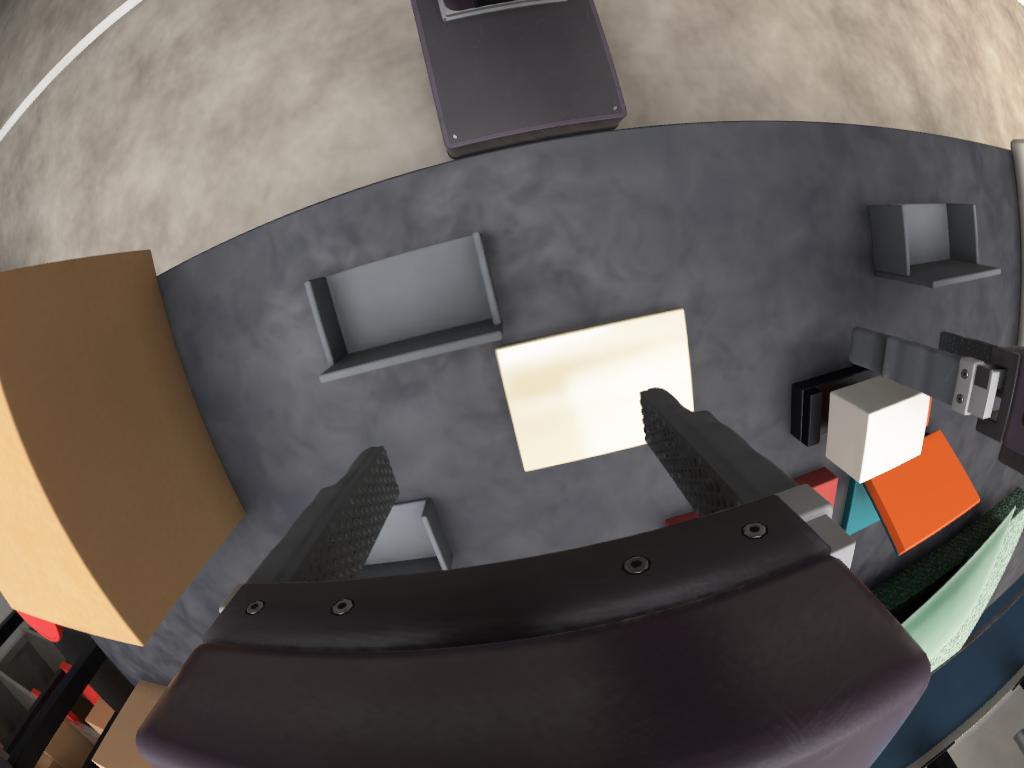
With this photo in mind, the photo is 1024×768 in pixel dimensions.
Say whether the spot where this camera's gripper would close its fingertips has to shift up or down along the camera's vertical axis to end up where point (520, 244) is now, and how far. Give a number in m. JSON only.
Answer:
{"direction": "up", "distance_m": 0.121}

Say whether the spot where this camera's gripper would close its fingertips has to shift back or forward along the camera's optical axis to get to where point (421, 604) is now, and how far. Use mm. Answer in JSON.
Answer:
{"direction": "back", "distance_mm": 119}

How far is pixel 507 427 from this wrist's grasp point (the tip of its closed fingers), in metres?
0.148

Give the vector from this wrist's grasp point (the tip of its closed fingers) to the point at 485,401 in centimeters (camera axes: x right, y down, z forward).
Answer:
(-2.1, -1.3, 14.1)

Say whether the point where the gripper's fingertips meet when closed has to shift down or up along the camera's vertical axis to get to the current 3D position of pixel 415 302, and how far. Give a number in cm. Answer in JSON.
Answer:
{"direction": "up", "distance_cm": 8.2}

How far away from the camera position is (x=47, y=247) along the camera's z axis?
0.993 metres

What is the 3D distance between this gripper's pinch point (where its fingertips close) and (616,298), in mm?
165

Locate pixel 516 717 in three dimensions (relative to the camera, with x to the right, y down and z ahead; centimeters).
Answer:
(0.1, 3.8, 4.0)

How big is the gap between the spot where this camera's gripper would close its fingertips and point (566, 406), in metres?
0.139

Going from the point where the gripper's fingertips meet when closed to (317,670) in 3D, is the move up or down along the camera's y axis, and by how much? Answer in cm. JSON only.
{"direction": "down", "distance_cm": 1.6}

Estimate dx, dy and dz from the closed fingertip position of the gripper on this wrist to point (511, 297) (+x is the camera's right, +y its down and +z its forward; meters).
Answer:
(-0.001, -0.086, 0.118)

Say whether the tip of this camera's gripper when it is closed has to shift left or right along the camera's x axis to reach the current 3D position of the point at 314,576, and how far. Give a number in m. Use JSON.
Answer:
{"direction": "left", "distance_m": 0.056}

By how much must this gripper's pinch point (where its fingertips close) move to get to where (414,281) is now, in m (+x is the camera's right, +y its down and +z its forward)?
(-0.068, -0.096, 0.107)

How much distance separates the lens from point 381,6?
86.6 cm

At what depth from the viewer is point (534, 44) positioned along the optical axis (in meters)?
0.730

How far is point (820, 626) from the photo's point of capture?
39 mm

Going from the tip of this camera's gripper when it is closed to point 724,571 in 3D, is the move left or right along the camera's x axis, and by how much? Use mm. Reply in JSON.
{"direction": "right", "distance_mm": 30}

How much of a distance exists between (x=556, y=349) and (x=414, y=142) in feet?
3.180

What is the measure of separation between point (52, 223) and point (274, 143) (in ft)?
3.817

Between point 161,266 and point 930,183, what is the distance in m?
1.759
